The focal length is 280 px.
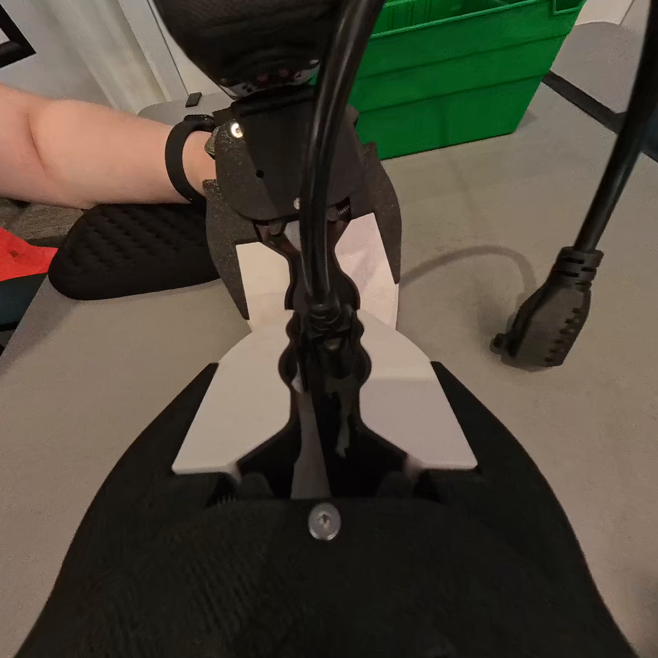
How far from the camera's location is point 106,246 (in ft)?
0.804

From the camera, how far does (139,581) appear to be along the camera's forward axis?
4.3 centimetres

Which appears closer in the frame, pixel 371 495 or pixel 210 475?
pixel 210 475

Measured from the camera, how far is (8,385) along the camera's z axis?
0.203m

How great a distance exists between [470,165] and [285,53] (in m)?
0.278

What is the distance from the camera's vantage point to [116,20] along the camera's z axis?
162.2 cm

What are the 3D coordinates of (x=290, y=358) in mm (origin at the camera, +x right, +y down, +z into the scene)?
(-14, 11, 101)

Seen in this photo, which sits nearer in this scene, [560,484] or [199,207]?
[560,484]

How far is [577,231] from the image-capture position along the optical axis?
221mm

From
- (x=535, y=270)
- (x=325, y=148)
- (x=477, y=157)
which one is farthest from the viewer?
(x=477, y=157)

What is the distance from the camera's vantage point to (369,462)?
2.88 inches

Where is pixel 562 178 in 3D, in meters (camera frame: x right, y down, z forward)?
(0.216, -0.140, 0.256)

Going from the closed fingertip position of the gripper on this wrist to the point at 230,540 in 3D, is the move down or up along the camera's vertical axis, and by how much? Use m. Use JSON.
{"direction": "down", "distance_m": 0.043}

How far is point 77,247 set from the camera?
0.247 metres

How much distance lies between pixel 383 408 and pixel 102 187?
12.95 inches

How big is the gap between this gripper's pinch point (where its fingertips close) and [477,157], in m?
0.272

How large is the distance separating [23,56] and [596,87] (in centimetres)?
95.9

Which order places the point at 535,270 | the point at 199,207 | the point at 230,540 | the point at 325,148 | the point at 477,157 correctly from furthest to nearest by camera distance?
the point at 477,157, the point at 199,207, the point at 535,270, the point at 325,148, the point at 230,540

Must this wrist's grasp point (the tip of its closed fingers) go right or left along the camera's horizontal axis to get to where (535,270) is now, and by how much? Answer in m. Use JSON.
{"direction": "right", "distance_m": 0.156}

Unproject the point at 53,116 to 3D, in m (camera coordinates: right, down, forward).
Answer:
(-0.241, -0.186, 0.242)

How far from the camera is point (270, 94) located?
12.5 centimetres

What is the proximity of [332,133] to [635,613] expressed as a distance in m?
0.212

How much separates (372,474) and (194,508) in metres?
0.113

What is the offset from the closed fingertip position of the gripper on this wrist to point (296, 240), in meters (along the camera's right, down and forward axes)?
(-0.019, -0.048, 0.023)

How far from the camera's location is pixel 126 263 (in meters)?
0.230

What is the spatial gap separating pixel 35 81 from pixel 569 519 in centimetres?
310.4

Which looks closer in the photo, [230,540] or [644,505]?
[230,540]
